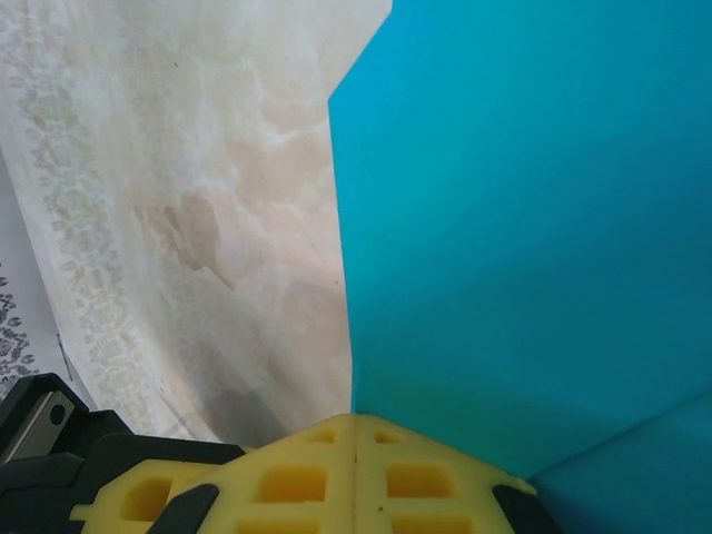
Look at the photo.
Is point column 280, row 481 less than 2.9 cm away from where the picture was taken?
no
How far does point column 476, row 282 lie from the point of view of this shot?
6.4 cm, roughly.
Between point column 95, row 32 and point column 513, row 414, which is nearer the lens?
Going with point column 513, row 414.
